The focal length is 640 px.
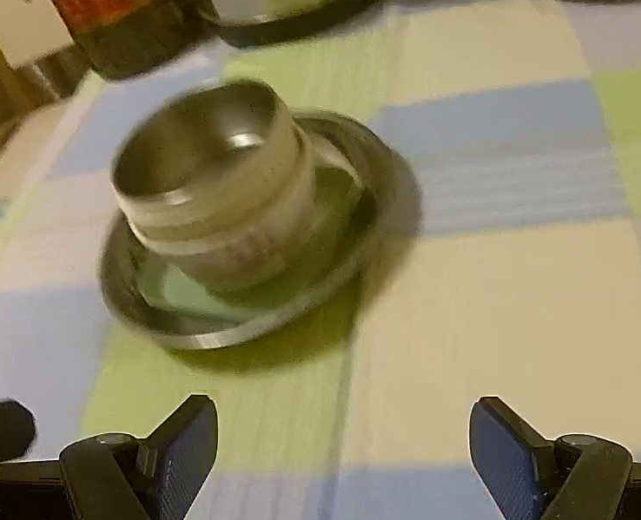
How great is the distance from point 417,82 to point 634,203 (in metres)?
0.221

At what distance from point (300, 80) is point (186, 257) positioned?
26.5 cm

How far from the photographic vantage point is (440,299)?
36.2cm

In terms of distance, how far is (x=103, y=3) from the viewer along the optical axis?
64.5 centimetres

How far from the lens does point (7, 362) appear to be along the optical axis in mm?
465

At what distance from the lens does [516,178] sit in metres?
0.402

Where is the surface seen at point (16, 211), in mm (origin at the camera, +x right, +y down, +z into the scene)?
(-310, -49, 614)

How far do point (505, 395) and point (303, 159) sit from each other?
181mm

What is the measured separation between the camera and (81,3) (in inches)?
25.34

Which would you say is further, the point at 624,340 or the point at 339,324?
the point at 339,324

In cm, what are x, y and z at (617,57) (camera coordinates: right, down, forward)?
(22.7, -15.5, 44.5)

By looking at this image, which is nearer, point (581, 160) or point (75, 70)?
point (581, 160)

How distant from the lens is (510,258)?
362 millimetres

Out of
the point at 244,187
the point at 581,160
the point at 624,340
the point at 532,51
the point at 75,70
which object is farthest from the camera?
the point at 75,70

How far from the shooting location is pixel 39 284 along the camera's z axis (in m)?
0.515

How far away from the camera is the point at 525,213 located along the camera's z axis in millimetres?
380

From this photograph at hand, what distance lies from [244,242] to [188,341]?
66 millimetres

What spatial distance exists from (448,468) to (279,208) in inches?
6.84

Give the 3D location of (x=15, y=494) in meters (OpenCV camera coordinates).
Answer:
(-0.043, 0.033, 0.081)

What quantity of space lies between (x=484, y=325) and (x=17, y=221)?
47.4cm

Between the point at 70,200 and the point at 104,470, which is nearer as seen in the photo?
the point at 104,470

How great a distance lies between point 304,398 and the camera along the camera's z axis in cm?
35.4

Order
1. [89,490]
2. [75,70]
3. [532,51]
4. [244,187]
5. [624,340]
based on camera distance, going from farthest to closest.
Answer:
1. [75,70]
2. [532,51]
3. [244,187]
4. [624,340]
5. [89,490]
